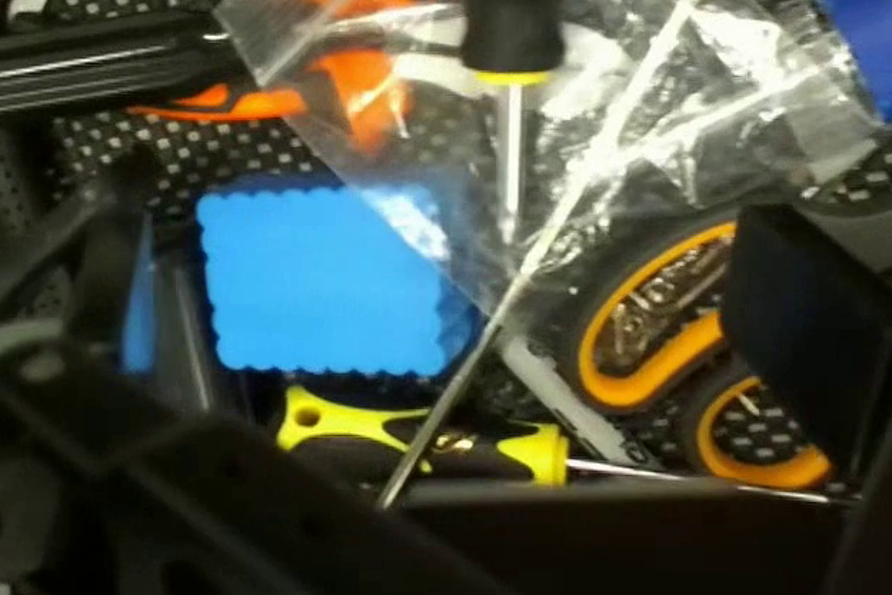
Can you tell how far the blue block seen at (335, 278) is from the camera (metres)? 0.247m
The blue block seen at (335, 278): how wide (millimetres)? 61mm
